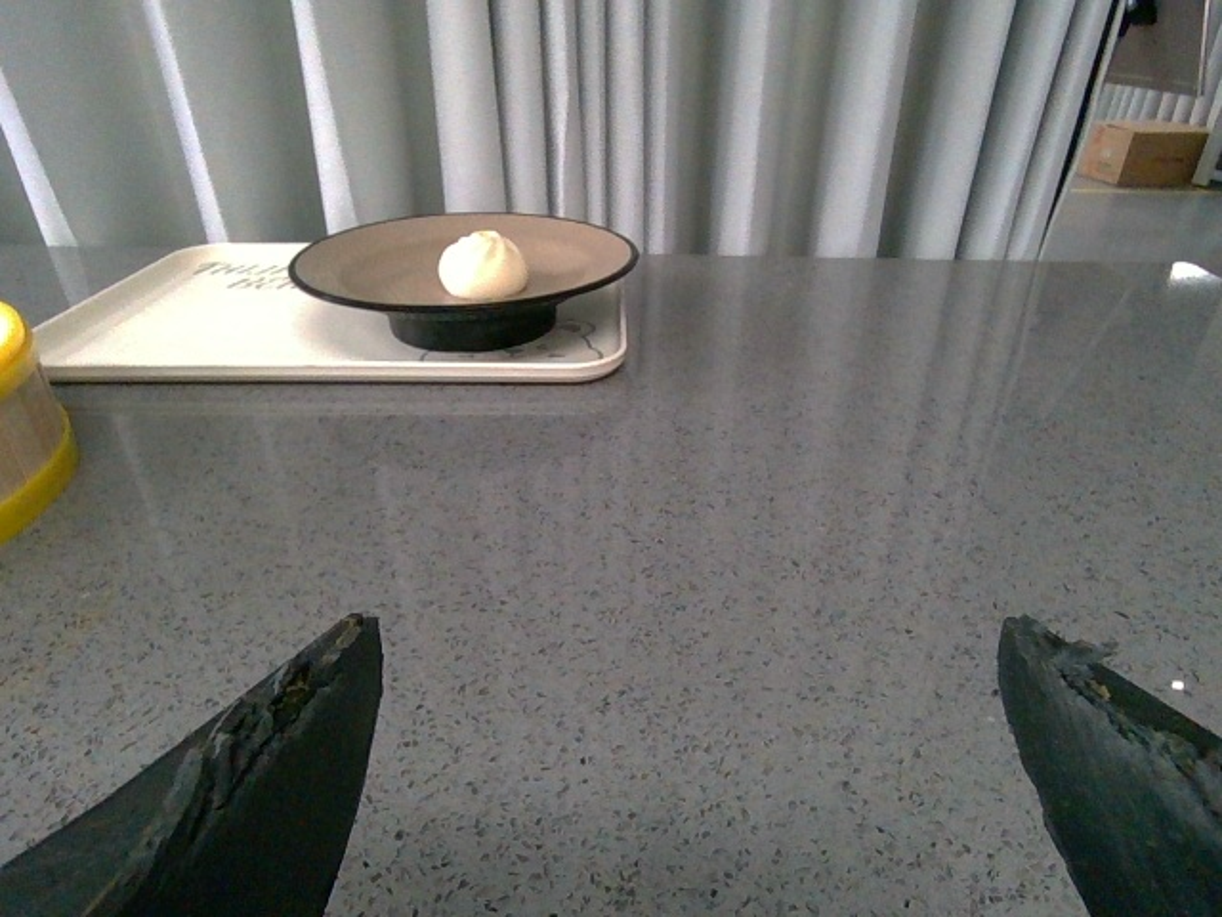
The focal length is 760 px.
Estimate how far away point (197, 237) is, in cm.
74.5
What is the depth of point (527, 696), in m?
0.240
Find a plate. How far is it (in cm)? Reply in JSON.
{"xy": [379, 266], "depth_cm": 54.3}
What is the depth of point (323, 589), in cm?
28.5
